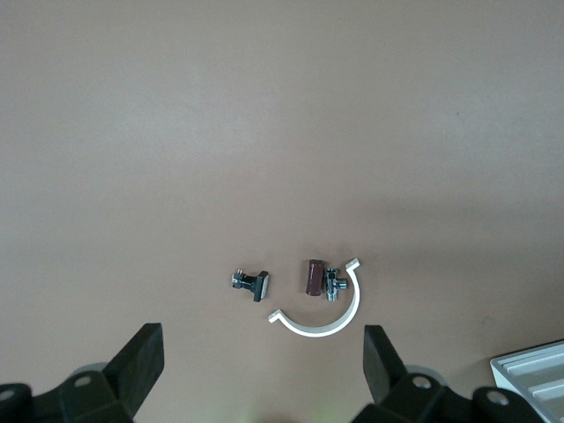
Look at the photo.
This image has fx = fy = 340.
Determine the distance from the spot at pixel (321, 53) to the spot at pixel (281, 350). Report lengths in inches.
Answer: 21.5 in
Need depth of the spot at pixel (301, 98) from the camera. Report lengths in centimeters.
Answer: 58.4 cm
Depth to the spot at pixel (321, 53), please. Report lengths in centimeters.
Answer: 57.0 cm
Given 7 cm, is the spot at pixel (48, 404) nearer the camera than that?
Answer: no
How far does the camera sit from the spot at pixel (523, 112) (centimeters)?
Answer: 57.3 cm
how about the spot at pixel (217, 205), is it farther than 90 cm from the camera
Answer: no
